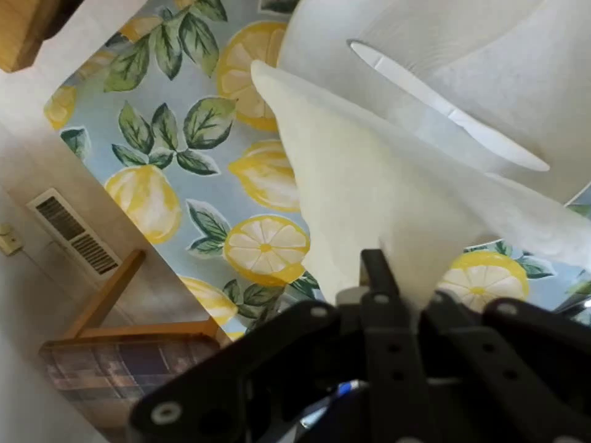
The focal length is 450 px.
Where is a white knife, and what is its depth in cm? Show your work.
Pixel: (448, 107)
Edge pixels: (349, 43), (538, 170)
Apparent size = √((538 − 349)² + (170 − 43)²) = 228 px
Real size ≈ 15.7 cm
Distance = focal length × real size ÷ apparent size = 450 × 15.7 ÷ 228 = 31.0 cm
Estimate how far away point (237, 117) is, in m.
0.341
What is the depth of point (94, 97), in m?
0.351
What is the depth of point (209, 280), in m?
0.434
